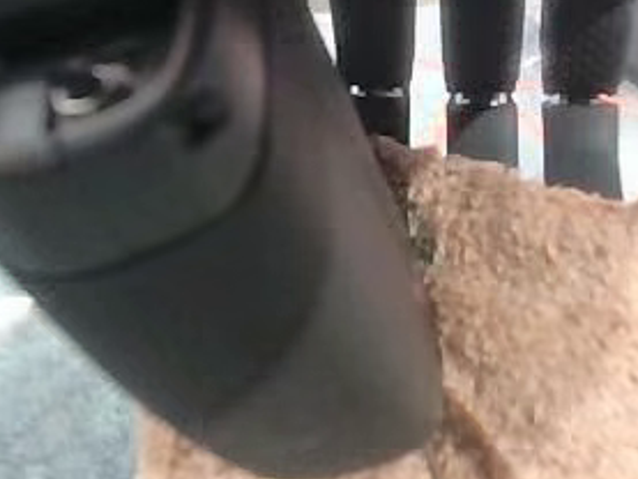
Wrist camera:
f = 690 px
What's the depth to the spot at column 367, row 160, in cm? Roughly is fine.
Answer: 7 cm
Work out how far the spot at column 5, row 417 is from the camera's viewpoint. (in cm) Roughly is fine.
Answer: 20 cm
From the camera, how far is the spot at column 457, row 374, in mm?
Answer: 95 mm
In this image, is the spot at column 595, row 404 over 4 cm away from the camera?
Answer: yes
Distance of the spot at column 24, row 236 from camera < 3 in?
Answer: yes
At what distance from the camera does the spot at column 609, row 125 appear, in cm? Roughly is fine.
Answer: 11 cm
